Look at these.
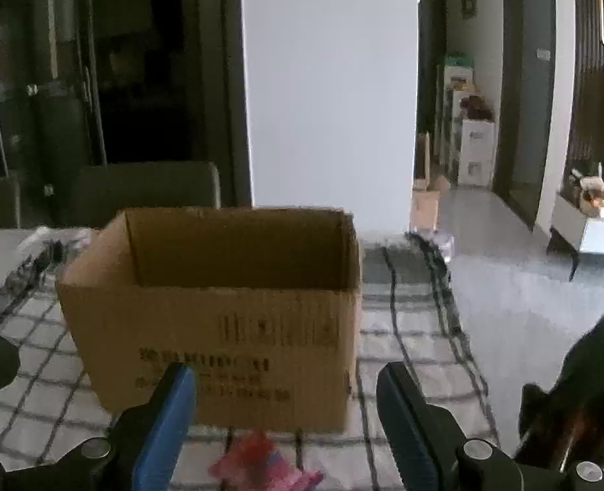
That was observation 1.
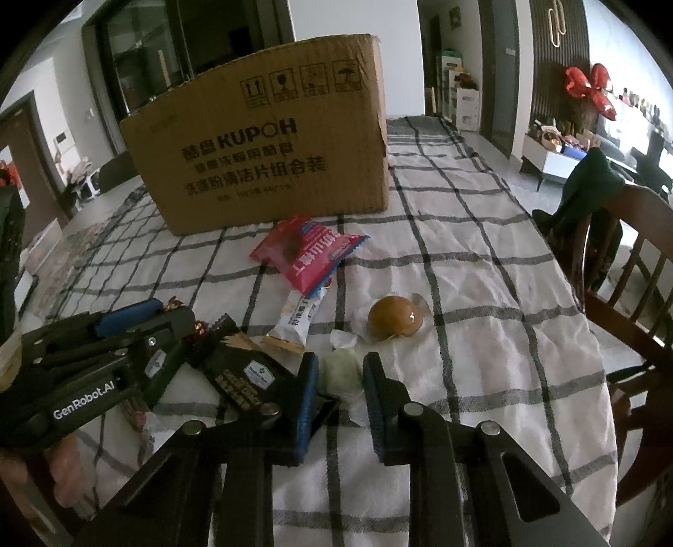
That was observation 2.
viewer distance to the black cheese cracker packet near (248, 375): 12 centimeters.
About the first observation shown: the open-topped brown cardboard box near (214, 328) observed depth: 27 centimeters.
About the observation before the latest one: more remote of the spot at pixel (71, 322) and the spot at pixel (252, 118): The spot at pixel (252, 118).
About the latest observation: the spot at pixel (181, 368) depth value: 14 centimeters.
